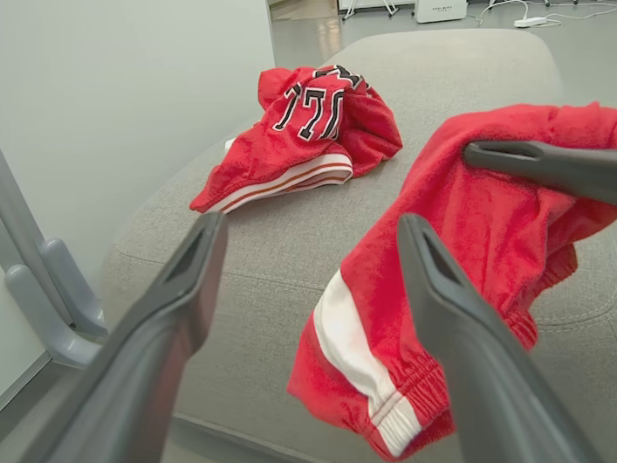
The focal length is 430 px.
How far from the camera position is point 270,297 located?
37.8 cm

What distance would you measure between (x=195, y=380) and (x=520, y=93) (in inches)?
22.31

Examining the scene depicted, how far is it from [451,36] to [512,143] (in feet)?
2.983

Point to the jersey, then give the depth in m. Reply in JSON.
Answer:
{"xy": [309, 112], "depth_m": 0.411}

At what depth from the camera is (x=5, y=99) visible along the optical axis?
55.5cm

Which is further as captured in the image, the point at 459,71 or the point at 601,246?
the point at 459,71

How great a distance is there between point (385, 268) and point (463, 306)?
0.091m

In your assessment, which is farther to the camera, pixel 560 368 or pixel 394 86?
pixel 394 86

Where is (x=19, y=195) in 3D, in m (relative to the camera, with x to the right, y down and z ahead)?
(-0.412, -0.051, 0.595)

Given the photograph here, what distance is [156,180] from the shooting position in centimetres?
85.5

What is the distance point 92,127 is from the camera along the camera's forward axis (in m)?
0.697

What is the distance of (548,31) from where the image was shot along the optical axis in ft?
6.934

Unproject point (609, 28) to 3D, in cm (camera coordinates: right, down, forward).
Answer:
(148.0, -99.4, 202.5)

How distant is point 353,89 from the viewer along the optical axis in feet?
1.344

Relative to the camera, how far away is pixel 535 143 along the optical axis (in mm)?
159

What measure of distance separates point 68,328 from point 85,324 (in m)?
0.027

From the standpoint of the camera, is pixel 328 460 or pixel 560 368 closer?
pixel 560 368

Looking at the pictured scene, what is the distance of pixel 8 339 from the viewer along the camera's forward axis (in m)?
0.608
